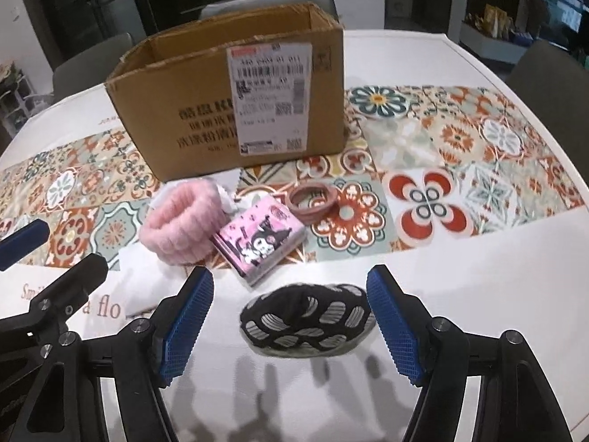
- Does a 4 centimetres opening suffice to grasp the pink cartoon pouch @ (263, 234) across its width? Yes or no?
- no
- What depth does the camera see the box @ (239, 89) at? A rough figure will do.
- 24 centimetres
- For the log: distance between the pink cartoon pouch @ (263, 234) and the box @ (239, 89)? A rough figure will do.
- 14 centimetres
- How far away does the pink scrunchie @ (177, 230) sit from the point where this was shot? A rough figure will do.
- 22 centimetres
